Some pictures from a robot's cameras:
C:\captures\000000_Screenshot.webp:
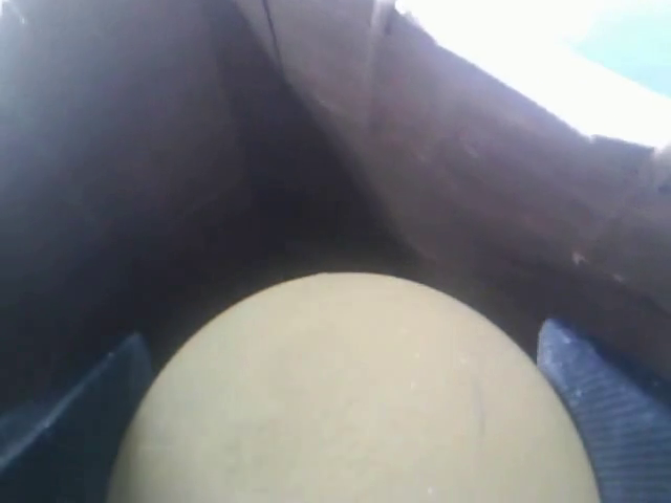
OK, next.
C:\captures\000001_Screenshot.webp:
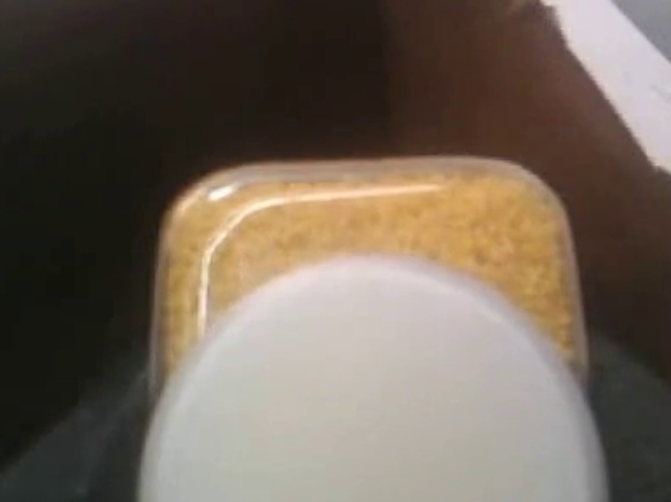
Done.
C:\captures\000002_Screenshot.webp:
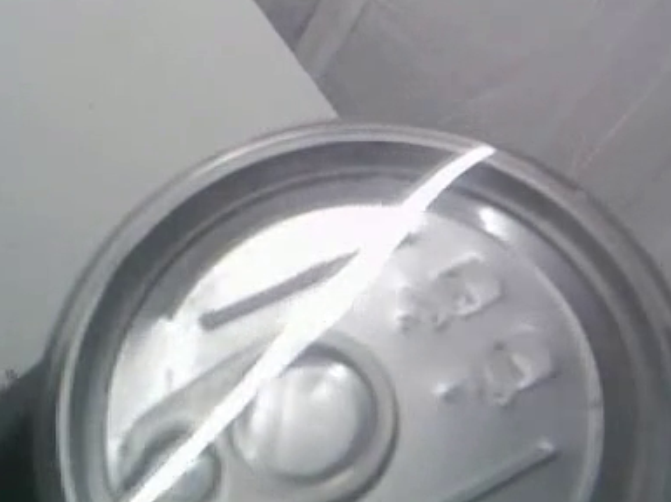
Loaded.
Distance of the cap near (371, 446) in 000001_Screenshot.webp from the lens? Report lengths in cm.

Estimated at 7.4 centimetres.

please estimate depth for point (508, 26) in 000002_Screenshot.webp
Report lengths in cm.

Estimated at 80.7 centimetres.

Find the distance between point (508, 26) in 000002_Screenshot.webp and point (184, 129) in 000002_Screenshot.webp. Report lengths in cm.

Somewhere around 32.4 centimetres.

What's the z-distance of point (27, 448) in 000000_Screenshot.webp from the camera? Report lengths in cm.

The camera is 7.9 centimetres from point (27, 448) in 000000_Screenshot.webp.

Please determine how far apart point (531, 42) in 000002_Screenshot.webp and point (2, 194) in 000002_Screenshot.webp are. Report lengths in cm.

~48.1 centimetres

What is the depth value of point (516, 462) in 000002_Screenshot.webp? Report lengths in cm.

7.9 centimetres or so.

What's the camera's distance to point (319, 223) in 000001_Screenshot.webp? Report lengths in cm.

It's roughly 9.7 centimetres from the lens.

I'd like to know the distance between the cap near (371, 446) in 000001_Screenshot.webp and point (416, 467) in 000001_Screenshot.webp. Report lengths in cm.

Around 0.4 centimetres, point to point.

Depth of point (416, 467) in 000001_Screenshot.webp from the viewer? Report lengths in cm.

Roughly 7.3 centimetres.

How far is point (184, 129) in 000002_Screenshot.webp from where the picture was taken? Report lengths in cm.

Somewhere near 74.0 centimetres.

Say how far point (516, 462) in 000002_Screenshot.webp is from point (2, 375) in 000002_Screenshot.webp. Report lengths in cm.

They're about 46.4 centimetres apart.

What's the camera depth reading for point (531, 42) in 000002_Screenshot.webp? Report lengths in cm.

79.1 centimetres or so.

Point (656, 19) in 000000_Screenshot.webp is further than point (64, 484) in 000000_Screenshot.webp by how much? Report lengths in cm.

The gap is 40.3 centimetres.

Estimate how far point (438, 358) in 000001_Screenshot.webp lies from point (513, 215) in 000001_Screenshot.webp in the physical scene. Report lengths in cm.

Around 2.7 centimetres.

